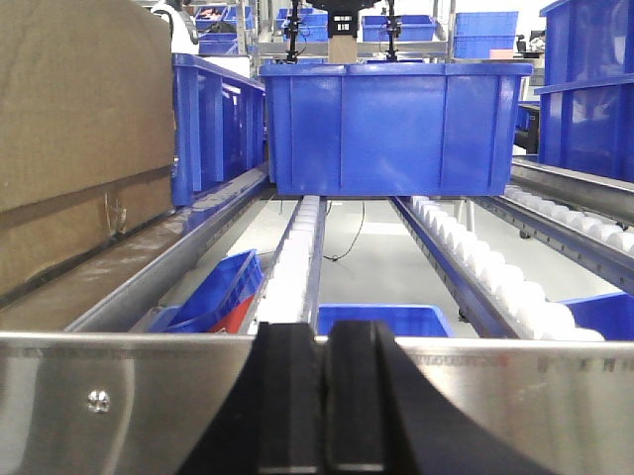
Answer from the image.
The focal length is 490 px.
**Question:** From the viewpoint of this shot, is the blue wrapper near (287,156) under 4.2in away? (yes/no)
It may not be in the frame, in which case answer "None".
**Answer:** None

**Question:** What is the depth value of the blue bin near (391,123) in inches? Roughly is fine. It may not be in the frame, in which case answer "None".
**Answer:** Approximately 26in

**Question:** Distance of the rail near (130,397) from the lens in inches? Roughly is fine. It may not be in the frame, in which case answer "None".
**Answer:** Approximately 7in

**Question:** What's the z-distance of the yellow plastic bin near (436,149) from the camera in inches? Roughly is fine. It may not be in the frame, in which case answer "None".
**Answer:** None

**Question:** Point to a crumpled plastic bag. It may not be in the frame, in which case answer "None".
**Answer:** None

